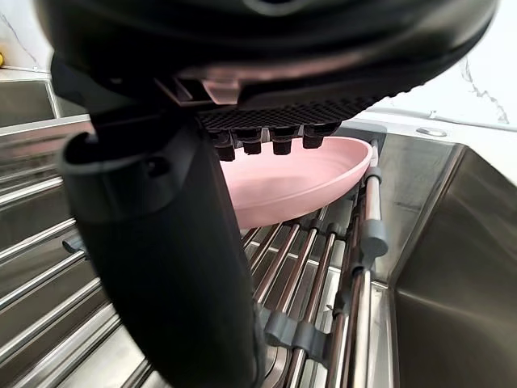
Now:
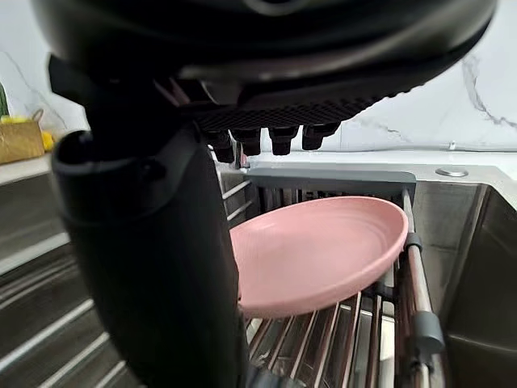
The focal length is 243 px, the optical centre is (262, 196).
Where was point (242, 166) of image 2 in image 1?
hidden
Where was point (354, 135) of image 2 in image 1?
hidden
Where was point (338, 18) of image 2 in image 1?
on the gripper
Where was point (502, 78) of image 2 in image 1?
[494, 50]
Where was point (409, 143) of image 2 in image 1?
[394, 107]
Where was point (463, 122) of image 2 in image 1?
[449, 91]
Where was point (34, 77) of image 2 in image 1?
out of view
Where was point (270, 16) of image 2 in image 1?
on the gripper
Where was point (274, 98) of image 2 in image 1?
on the gripper
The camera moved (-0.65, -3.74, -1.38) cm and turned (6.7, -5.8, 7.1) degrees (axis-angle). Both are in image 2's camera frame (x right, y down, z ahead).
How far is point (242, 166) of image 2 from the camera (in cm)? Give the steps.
In image 1: hidden, so can't triangulate
Estimated depth ≈ 41.2 cm
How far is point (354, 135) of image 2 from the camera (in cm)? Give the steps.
In image 1: hidden, so can't triangulate
Estimated depth ≈ 41.6 cm
